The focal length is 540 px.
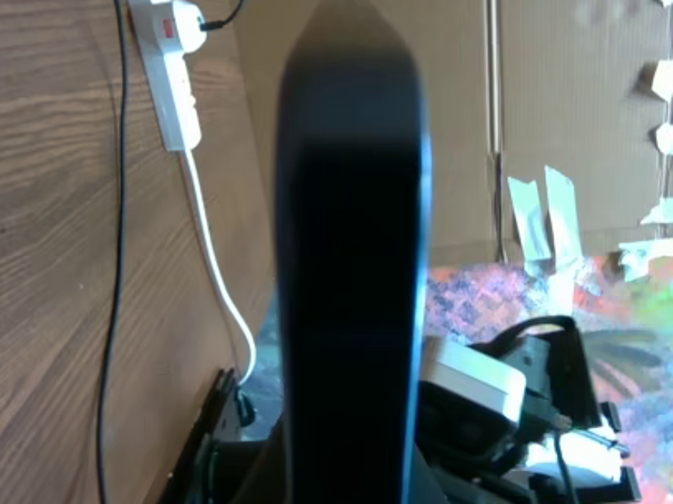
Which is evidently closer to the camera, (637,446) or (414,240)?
(414,240)

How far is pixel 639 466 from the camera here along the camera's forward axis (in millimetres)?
1253

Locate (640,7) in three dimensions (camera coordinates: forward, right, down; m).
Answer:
(0.861, 0.506, -0.407)

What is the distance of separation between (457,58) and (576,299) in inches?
21.50

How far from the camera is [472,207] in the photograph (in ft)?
3.334

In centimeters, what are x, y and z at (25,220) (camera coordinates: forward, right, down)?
(35.8, -20.4, -2.1)

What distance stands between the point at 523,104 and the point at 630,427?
79.3cm

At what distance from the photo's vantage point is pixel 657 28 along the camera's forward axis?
872mm

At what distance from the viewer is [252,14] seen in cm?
90.6

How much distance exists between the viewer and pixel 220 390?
0.653 m

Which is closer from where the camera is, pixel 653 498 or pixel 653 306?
pixel 653 306

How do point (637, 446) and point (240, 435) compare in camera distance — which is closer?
point (240, 435)

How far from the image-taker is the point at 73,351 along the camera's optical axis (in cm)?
39.8

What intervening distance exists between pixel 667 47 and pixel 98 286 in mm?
954

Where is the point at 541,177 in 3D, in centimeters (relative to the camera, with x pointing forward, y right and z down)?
(98.5, 38.2, -13.9)

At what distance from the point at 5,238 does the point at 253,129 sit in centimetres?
66.4

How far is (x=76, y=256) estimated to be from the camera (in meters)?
0.412

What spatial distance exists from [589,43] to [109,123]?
2.593 ft

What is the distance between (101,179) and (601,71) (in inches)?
32.82

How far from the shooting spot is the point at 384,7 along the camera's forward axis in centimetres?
88.5

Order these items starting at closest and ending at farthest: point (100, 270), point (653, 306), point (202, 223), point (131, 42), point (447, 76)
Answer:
1. point (100, 270)
2. point (131, 42)
3. point (202, 223)
4. point (447, 76)
5. point (653, 306)

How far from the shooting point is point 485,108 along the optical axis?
0.940 metres

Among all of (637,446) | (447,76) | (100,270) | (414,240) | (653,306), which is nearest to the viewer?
(414,240)
